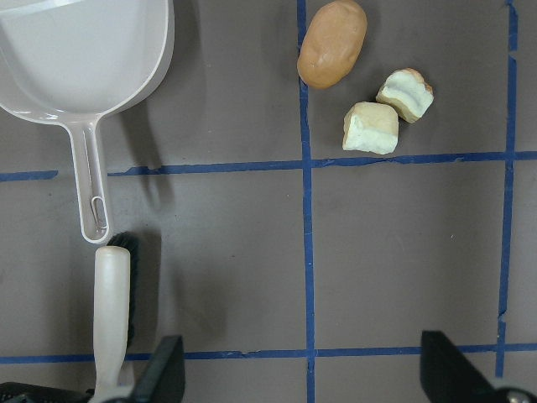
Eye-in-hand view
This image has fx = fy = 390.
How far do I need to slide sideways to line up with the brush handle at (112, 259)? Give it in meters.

0.185 m to the left

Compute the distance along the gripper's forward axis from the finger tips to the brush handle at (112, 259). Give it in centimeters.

About 26.3 cm

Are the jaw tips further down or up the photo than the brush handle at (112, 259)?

Down

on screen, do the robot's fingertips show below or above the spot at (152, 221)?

Below

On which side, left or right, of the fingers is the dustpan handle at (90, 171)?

Left

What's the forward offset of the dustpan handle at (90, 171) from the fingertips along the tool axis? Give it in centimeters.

About 24.4 cm

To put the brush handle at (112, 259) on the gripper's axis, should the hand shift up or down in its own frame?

Down

